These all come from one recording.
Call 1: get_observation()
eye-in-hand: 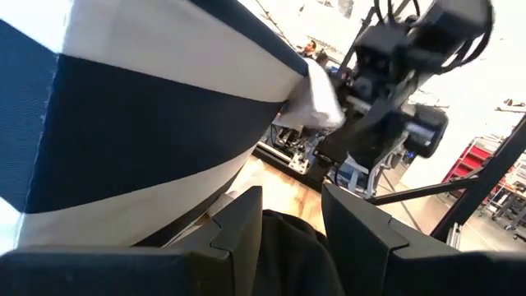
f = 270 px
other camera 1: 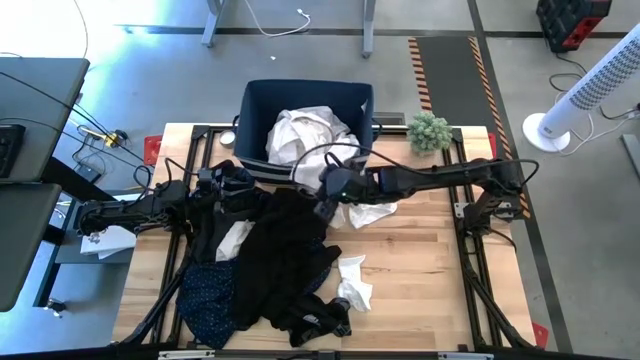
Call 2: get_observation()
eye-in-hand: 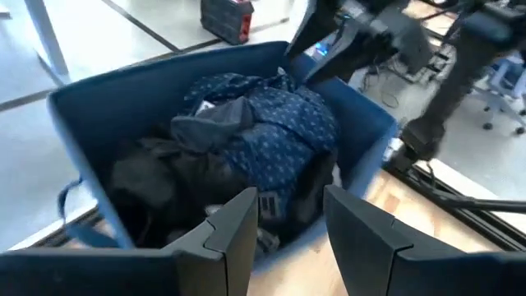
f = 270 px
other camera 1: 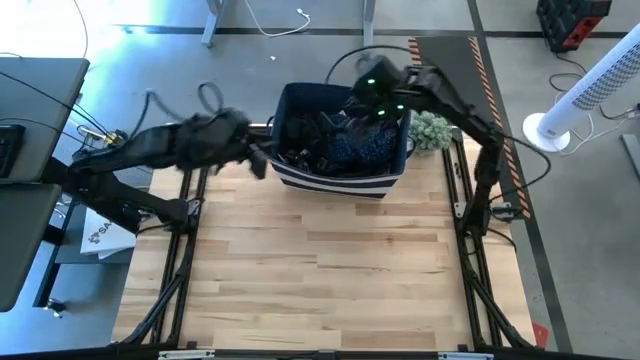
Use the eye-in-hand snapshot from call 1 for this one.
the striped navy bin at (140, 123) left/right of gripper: left
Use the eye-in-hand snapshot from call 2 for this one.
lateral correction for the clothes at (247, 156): left
